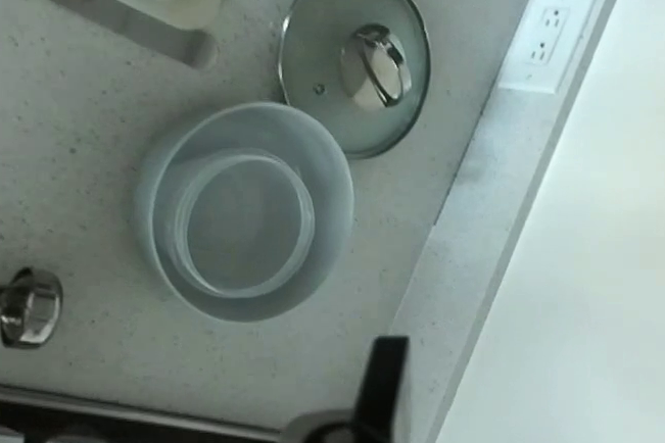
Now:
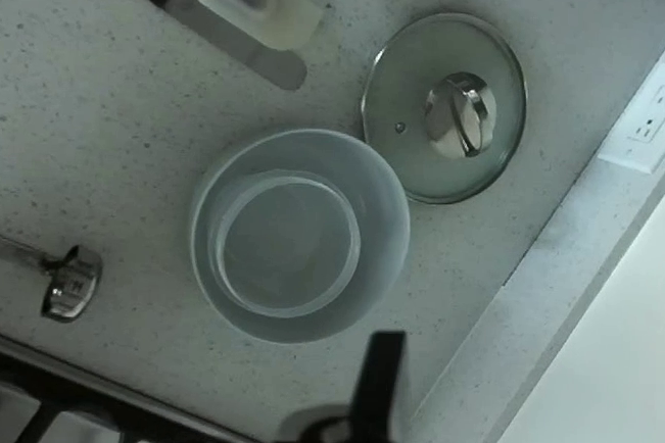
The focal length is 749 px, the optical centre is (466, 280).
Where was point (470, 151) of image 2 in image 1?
[388, 101]
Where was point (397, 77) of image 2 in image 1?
[307, 38]
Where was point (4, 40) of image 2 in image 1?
out of view
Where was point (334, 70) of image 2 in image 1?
[244, 42]
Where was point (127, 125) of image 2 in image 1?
[48, 133]
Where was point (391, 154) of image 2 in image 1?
[319, 117]
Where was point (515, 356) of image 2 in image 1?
[463, 290]
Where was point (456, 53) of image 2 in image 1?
[357, 6]
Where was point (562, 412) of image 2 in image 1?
[521, 332]
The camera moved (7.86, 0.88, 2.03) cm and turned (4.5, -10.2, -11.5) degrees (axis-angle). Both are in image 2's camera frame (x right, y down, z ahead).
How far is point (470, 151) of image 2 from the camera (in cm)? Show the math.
Match in image 1: (388, 101)
Lens distortion: small
Without the rotation = (388, 101) rotated by (-4.5, 10.2, 11.5) degrees = (552, 163)
Shift in x = 552 − 470 = 82 px
Pixels from centre = 552 − 466 = 86 px
Depth = (focal length × move right − pixels from centre × move ahead) ÷ shift = (749 × 7.86 − 86 × 2.03) ÷ 82 = (5887.14 − 174.58) ÷ 82 = 5712.56 ÷ 82 = 69.7 cm
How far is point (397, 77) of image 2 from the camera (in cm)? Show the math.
Match in image 1: (307, 38)
Lens distortion: small
Without the rotation = (307, 38) rotated by (-4.5, 10.2, 11.5) degrees = (487, 92)
Shift in x = 487 − 397 = 90 px
Pixels from centre = 487 − 466 = 21 px
Depth = (focal length × move right − pixels from centre × move ahead) ÷ shift = (749 × 7.86 − 21 × 2.03) ÷ 90 = (5887.14 − 42.63) ÷ 90 = 5844.51 ÷ 90 = 64.9 cm
